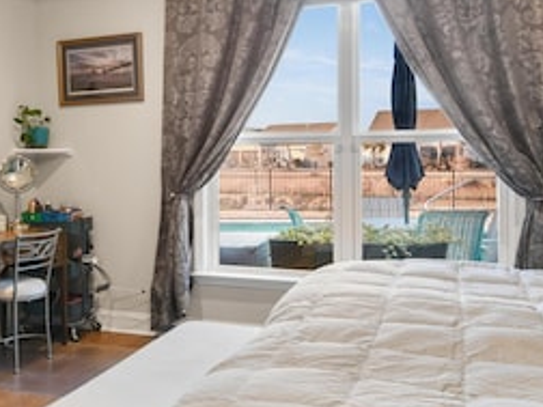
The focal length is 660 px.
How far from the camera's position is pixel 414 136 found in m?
4.10

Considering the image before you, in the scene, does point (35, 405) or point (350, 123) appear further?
point (350, 123)

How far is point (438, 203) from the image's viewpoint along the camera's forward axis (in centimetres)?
414

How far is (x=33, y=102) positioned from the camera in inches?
178

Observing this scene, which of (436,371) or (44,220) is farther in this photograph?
(44,220)

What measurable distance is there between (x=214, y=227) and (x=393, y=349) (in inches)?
114

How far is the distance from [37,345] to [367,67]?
108 inches

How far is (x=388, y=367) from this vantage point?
156cm

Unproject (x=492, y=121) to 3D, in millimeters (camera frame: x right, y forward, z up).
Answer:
(1186, 3782, 460)

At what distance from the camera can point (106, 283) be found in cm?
453

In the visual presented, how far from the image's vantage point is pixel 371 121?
4.19 m

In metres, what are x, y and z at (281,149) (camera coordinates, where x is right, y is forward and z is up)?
(0.04, 4.34, 0.36)

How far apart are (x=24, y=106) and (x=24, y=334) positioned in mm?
1583

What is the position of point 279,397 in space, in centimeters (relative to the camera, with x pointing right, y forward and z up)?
(1, 134, -38)

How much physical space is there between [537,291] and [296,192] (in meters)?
2.16

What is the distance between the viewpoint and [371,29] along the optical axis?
4.12 m

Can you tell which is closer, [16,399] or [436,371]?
[436,371]

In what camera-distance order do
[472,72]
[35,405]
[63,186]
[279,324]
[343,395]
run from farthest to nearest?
1. [63,186]
2. [472,72]
3. [35,405]
4. [279,324]
5. [343,395]

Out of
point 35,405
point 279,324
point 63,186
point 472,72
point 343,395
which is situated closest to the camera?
point 343,395

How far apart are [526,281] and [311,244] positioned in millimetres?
1914

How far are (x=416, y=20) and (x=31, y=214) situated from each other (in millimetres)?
2680

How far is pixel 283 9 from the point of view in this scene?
4.01m

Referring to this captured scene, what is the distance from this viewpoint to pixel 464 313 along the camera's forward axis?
204 cm
